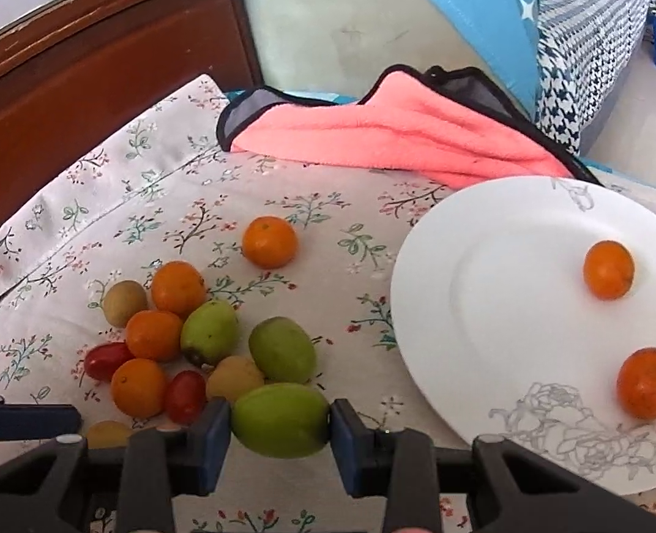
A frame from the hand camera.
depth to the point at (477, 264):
9.7 inches
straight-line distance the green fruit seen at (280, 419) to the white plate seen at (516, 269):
6.7 inches
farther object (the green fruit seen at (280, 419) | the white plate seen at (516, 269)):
The white plate
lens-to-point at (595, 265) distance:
8.5 inches
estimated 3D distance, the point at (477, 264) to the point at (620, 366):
3.8 inches
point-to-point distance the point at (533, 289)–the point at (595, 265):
1.5 inches
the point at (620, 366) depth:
7.5 inches
